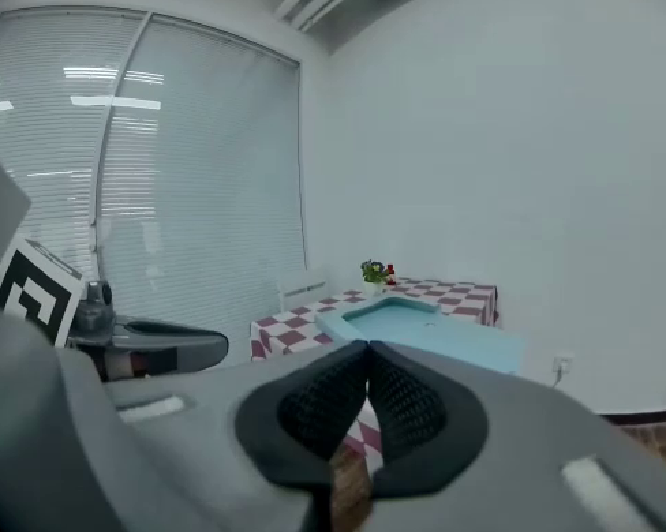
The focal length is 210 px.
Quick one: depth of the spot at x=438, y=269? 94.5 cm
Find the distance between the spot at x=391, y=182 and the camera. 106.2 cm
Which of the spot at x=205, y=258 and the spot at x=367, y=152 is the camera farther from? The spot at x=367, y=152
